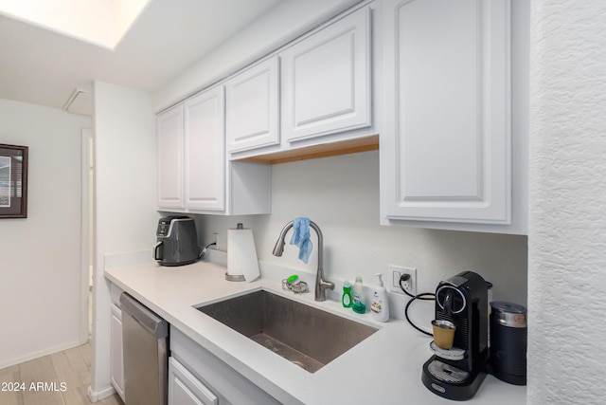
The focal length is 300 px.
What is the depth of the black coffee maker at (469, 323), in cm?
80.3
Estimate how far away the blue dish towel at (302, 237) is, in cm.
142.2
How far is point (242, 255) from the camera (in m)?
1.768
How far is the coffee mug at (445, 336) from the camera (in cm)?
77.6
